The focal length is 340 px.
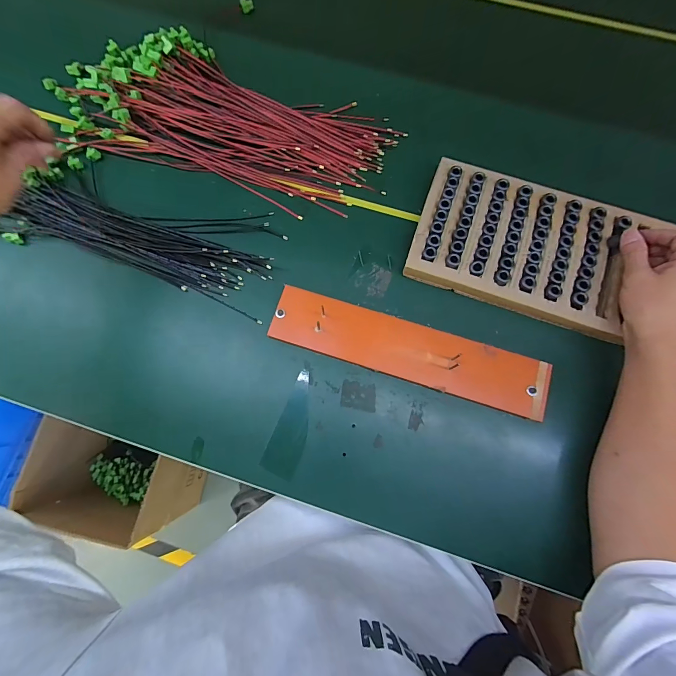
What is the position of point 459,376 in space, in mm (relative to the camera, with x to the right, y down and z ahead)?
(146, 47, 415)

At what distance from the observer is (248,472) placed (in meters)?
0.394

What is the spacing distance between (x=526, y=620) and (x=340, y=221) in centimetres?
118.5

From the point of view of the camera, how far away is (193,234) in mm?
459

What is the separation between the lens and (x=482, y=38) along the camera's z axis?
2.356 feet

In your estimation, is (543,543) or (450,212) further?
(450,212)

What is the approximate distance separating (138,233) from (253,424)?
30.1 centimetres

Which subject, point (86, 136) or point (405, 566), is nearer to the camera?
point (405, 566)

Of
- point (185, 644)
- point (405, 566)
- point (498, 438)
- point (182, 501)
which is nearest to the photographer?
point (185, 644)

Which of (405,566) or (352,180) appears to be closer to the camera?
(405,566)

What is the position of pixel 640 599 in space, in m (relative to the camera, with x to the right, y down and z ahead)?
(0.257, 0.223, 0.294)

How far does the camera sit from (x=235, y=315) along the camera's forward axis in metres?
0.438

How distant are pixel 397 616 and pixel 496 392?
261mm

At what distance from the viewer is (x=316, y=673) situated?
0.565 ft

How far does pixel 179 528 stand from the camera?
3.552ft

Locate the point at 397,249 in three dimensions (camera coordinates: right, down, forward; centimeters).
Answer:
(7.9, -12.0, 46.2)

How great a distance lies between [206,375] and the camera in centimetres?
42.3

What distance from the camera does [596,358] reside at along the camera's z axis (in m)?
0.415

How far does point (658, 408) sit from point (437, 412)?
217 millimetres

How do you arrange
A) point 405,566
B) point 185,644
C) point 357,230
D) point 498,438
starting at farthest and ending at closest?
point 357,230 → point 498,438 → point 405,566 → point 185,644

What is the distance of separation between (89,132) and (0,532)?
528mm

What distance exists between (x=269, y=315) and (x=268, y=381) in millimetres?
84

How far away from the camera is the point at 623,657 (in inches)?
10.61
